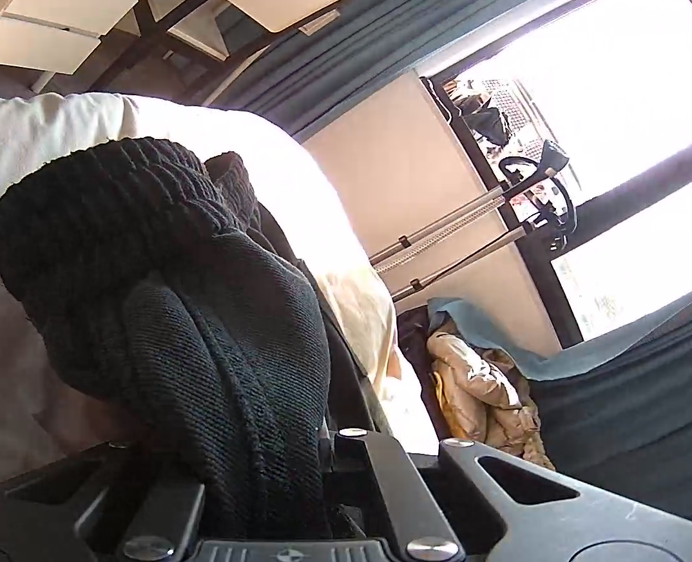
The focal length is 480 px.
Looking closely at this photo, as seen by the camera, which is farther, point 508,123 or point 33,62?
point 508,123

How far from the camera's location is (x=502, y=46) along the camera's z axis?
5.836 feet

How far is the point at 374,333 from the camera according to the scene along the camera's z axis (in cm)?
63.4

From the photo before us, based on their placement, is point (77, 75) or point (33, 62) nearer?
point (33, 62)

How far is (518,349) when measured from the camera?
177.7 centimetres

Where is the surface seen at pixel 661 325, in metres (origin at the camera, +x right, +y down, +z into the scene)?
(1.204, 0.155, 1.543)

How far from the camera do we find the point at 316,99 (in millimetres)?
1800

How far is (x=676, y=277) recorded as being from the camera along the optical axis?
5.552 feet

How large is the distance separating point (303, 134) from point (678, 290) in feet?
5.578

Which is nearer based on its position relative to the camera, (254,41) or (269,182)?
(269,182)

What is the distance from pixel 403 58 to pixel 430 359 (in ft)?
3.599

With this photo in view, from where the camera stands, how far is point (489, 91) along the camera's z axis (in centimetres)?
188.8

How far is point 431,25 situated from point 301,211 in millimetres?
1366

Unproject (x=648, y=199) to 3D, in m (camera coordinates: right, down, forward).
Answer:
(1.259, -0.337, 1.694)

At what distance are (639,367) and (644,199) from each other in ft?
2.192

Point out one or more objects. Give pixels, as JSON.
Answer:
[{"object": "ribbed waistband", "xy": [116, 210]}, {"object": "bright window", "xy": [618, 134]}]

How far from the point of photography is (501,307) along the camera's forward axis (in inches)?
72.35

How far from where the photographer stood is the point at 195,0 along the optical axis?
1.079m
